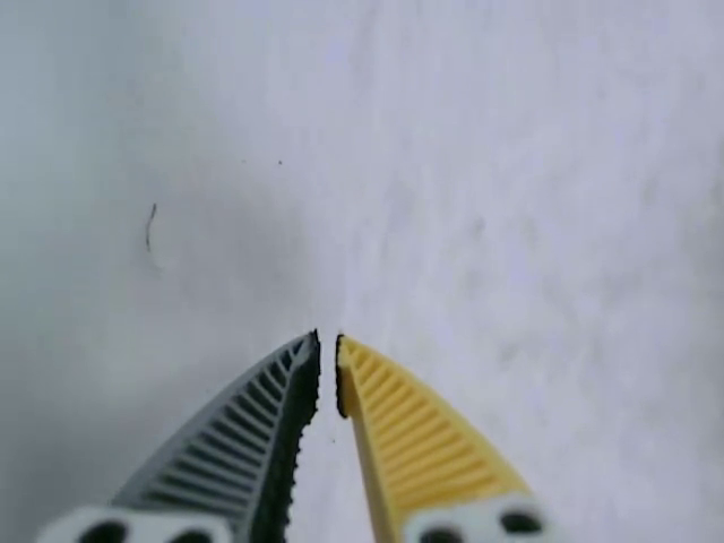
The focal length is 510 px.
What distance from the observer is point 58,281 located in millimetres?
171

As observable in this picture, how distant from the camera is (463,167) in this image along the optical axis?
6.30 inches

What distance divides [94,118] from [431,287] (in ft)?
0.411

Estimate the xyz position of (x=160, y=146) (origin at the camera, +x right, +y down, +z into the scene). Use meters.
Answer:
(-0.067, -0.042, 0.169)

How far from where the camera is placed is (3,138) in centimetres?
17.4

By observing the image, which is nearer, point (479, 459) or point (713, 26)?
point (479, 459)

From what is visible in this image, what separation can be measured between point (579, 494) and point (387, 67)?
0.144 metres

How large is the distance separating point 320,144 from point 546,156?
0.232 feet

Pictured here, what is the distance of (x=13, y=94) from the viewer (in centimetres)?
17.4

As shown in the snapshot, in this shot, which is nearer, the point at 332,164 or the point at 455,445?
the point at 455,445

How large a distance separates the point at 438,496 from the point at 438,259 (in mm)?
87

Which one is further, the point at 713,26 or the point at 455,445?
the point at 713,26

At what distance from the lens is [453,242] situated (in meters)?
0.160

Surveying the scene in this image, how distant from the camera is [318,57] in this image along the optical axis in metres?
0.165

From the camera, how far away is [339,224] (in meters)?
0.163

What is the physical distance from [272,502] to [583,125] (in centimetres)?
13.8

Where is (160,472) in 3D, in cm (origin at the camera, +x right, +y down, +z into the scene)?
(-3.4, 3.3, 8.5)

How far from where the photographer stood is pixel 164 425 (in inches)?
6.54

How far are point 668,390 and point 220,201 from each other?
0.150 m

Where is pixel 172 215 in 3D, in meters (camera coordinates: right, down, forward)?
(-0.063, -0.019, 0.168)

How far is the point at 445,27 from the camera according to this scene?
0.162 m
